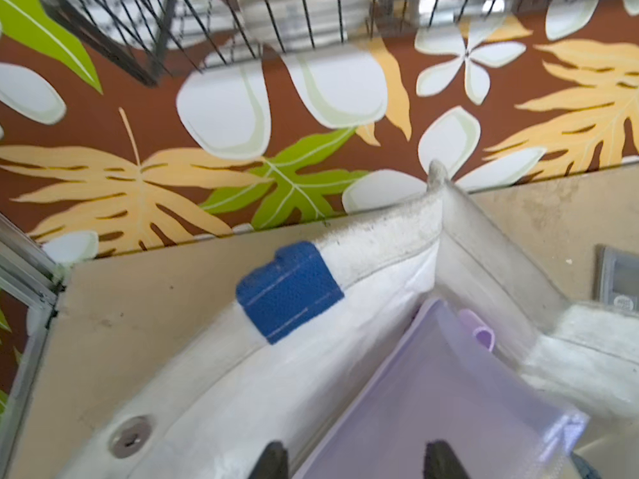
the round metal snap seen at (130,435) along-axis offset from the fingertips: 1.8 in.
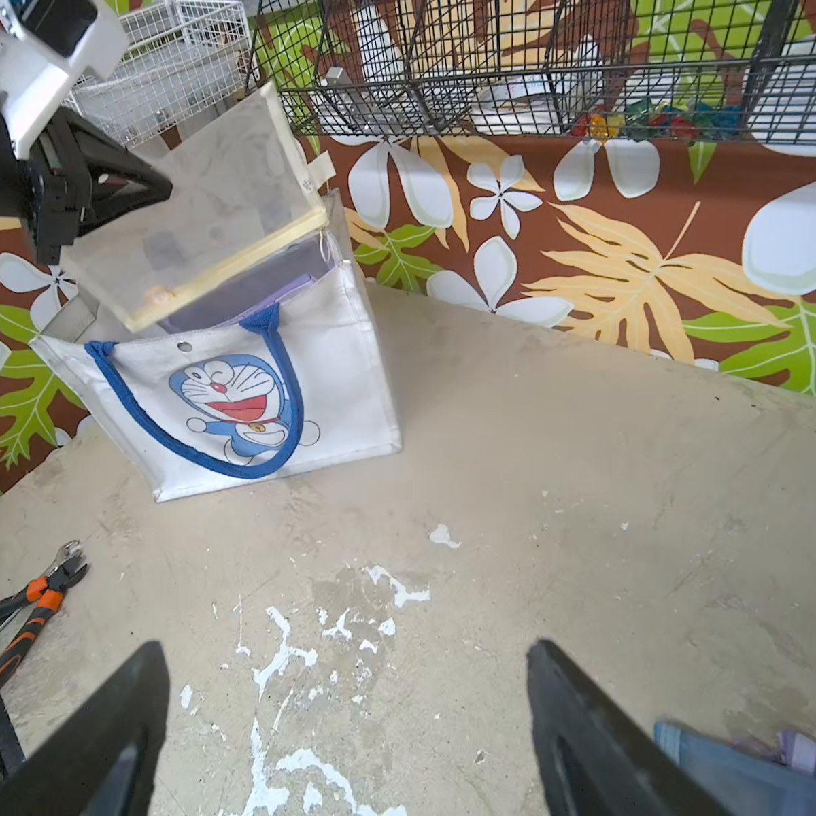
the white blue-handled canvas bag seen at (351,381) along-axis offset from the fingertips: 14.7 in.
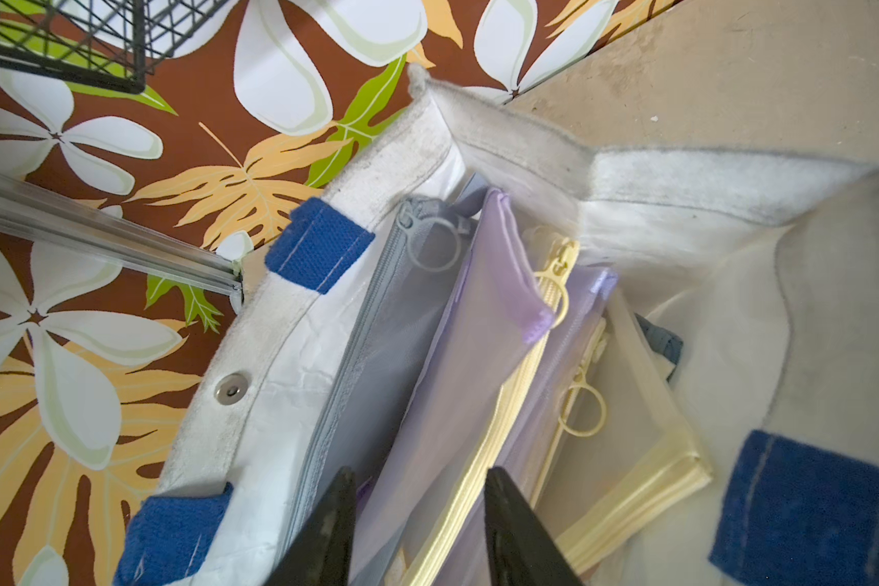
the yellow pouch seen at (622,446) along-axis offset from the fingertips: 1.4 in.
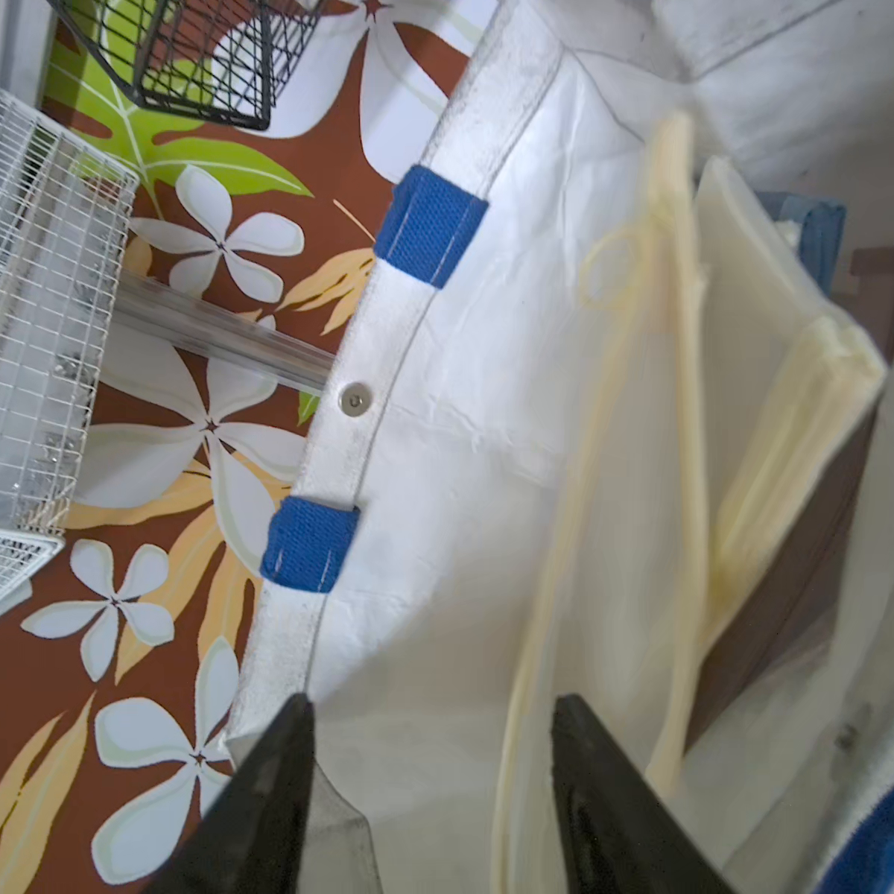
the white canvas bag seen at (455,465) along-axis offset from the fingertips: 6.5 in.
